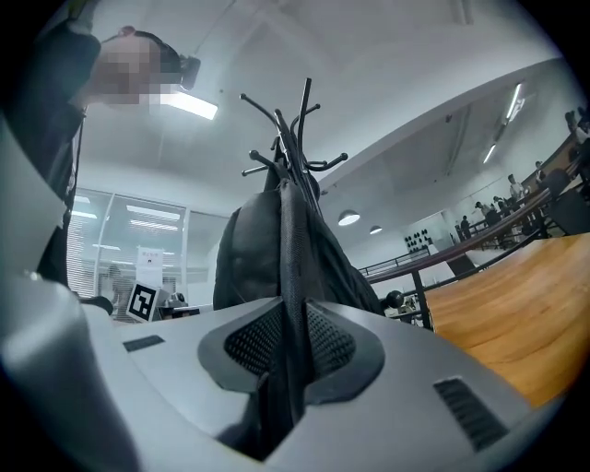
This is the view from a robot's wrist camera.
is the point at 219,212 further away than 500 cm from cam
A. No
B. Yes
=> A
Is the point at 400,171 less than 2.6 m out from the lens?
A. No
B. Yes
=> A
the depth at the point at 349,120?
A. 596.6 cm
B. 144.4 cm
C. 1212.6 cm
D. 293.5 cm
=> B
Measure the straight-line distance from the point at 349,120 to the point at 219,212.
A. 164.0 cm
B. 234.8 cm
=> B
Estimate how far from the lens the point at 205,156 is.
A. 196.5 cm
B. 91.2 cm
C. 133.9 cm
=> A
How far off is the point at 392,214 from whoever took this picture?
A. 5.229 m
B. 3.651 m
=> A
